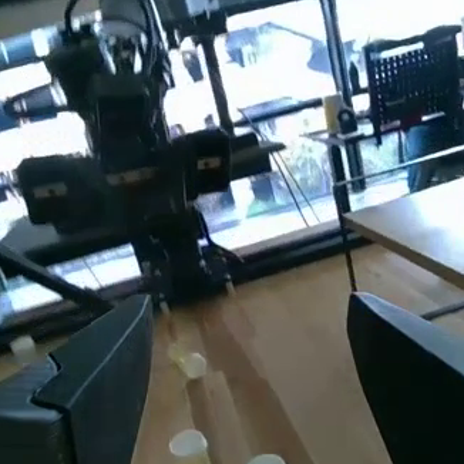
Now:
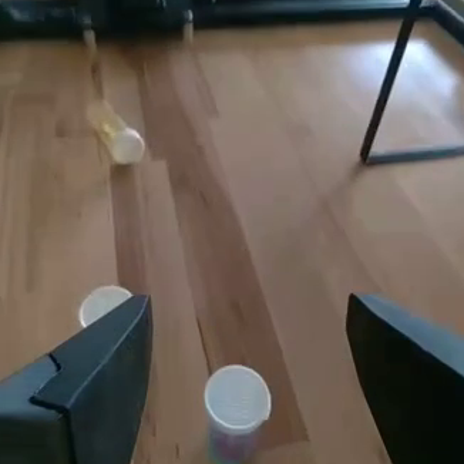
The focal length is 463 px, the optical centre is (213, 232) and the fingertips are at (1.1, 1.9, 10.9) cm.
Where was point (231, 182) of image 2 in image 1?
[270, 374]
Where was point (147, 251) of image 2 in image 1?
[215, 422]
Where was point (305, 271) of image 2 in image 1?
[329, 411]
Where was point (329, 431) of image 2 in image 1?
out of view
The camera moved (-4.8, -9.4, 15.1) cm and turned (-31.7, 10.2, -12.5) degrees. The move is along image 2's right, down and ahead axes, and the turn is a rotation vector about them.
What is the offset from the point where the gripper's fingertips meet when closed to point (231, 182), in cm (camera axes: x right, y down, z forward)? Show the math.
In image 1: (270, 374)
Lens distortion: small
With the camera's turn undone = (270, 374) rotated by (31.7, -10.2, 12.5) degrees = (182, 112)
Disparity in y = 112 - 182 = -70 px
Pixels from centre = 112 - 232 = -120 px
Depth = (focal length * move down - pixels from centre * move ahead) / disparity = (463 * (-9.4) - (-120) * 15.1) / (-70) = (-4352.2 - (-1812)) / (-70) = -2540.2 / (-70) = 36.3 cm
Right of the camera = (x - centre x) * depth / focal length = (231 - 213) * 36.3 / 463 = 1.4 cm
Down from the camera = (y - centre y) * depth / focal length = (182 - 232) * 36.3 / 463 = -3.9 cm
From the fingertips = (right, down, depth) - fingertips = (1.4, -3.9, 36.3) - (1.1, 1.9, 10.9) = (0.3, -5.8, 25.4) cm
If I closed now, would that point be between the fingertips? no
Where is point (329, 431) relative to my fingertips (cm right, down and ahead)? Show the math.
In image 1: out of view, so can't triangulate
Depth by eye ≈ 23.7 cm
Right of the camera = (x - centre x) * depth / focal length = (329 - 213) * 23.7 / 463 = 5.9 cm
Down from the camera = (y - centre y) * depth / focal length = (431 - 232) * 23.7 / 463 = 10.2 cm
From the fingertips = (right, down, depth) - fingertips = (5.9, 10.2, 23.7) - (1.1, 1.9, 10.9) = (4.8, 8.3, 12.8) cm
If I closed now, would that point be between the fingertips? no
